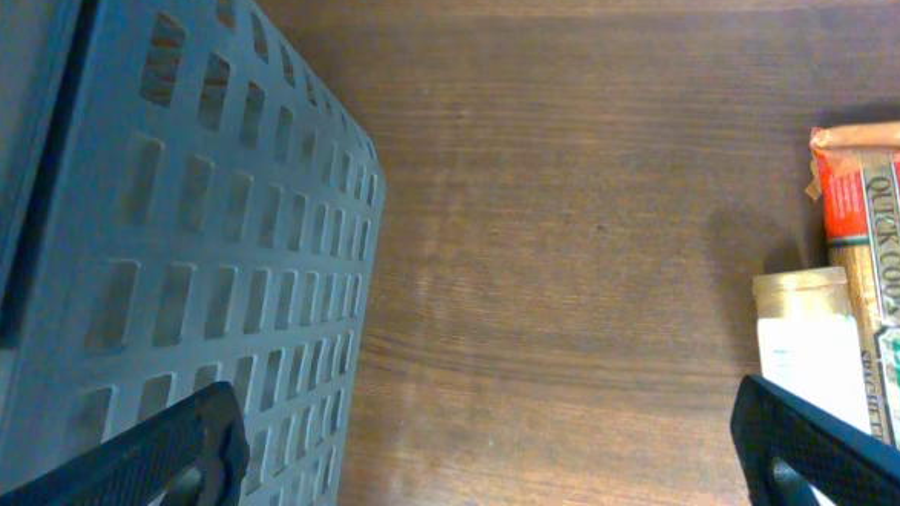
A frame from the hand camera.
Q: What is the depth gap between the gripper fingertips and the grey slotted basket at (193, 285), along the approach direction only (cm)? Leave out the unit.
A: 7.4
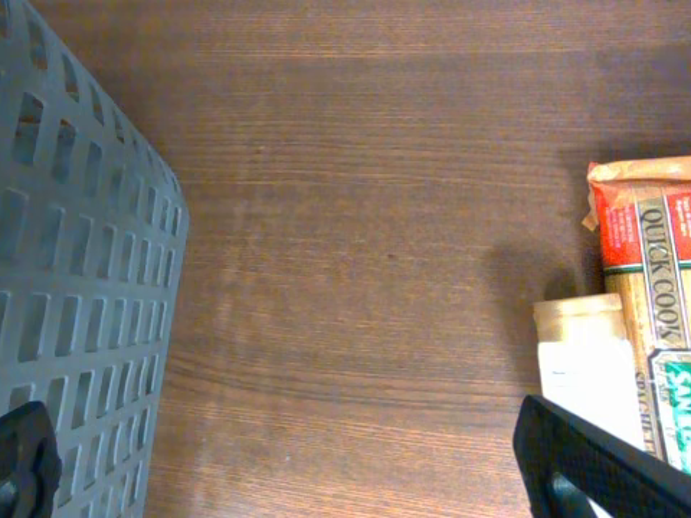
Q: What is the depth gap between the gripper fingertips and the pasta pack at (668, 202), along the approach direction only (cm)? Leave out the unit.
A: 20.6
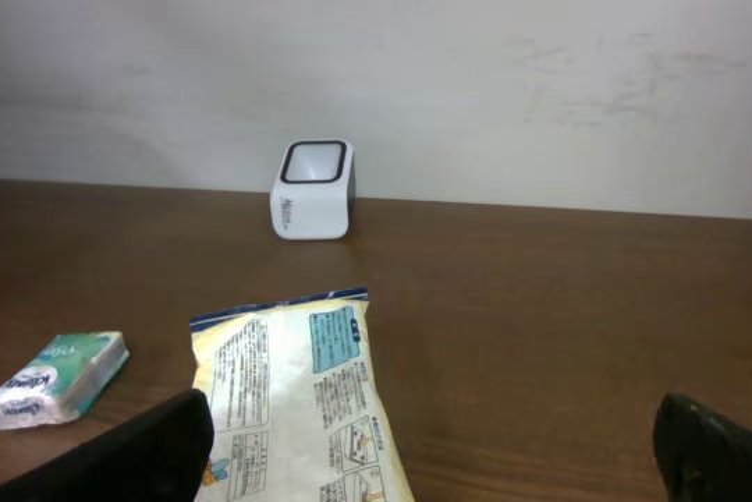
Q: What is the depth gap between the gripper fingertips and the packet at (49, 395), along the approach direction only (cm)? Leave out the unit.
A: 14.8
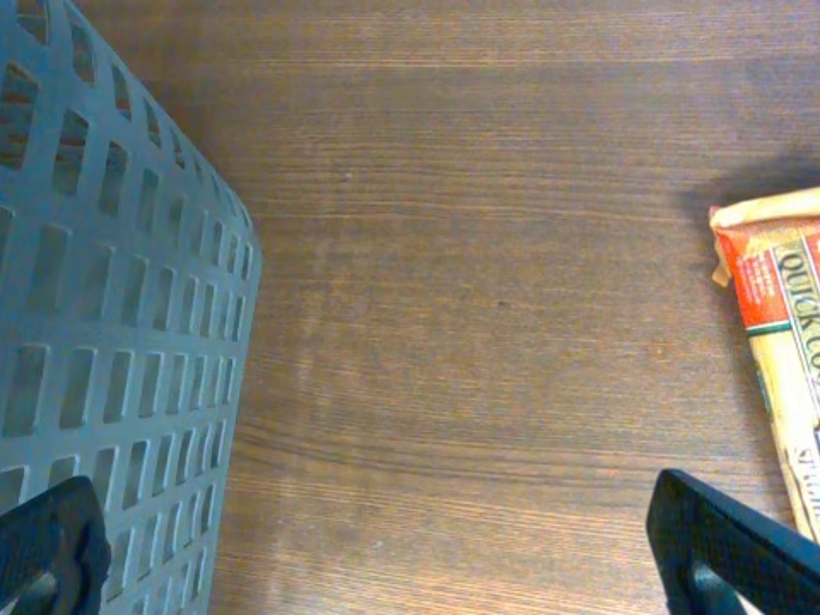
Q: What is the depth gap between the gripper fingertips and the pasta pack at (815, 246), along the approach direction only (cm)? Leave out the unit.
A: 20.6
